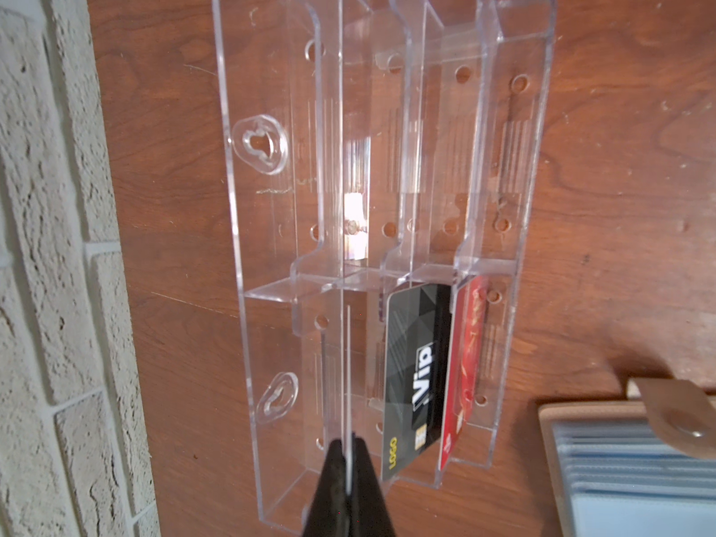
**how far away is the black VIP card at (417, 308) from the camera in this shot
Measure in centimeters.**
about 13.0 centimeters

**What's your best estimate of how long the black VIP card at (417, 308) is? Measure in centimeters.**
about 8.0 centimeters

